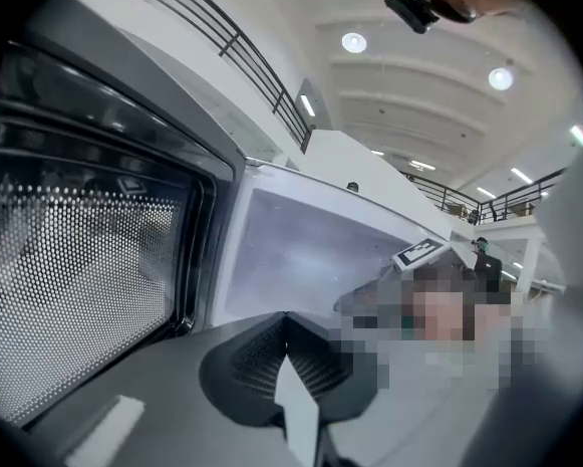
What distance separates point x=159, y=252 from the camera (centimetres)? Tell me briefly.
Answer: The depth of point x=159, y=252 is 9.2 centimetres.
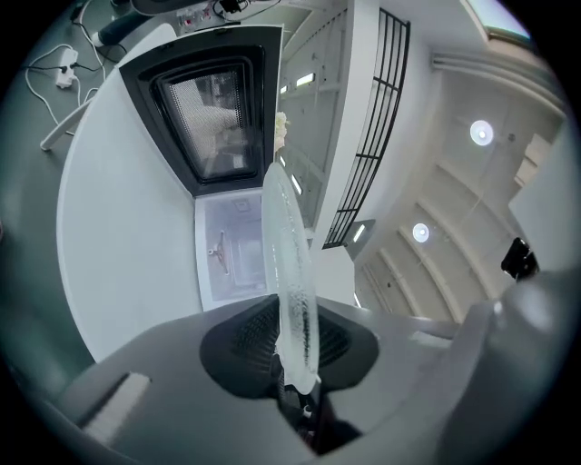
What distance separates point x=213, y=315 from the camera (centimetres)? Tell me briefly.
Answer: The depth of point x=213, y=315 is 6.8 centimetres.
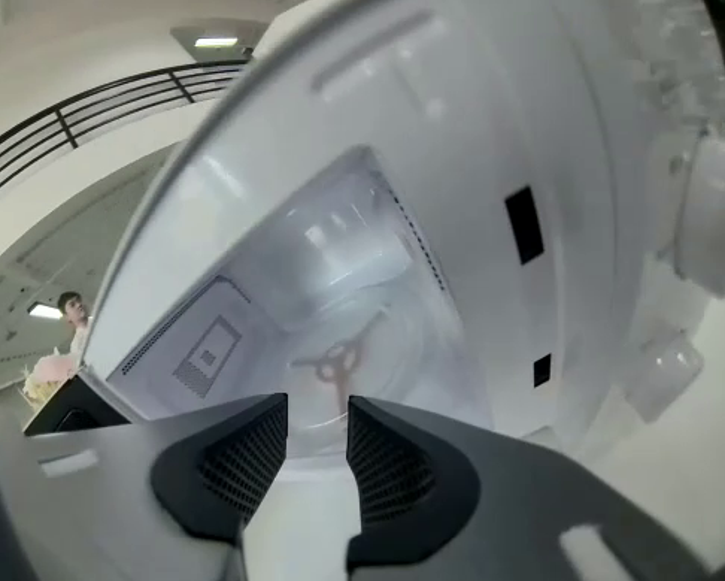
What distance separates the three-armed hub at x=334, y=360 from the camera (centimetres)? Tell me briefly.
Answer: The depth of the three-armed hub at x=334, y=360 is 28.7 centimetres.
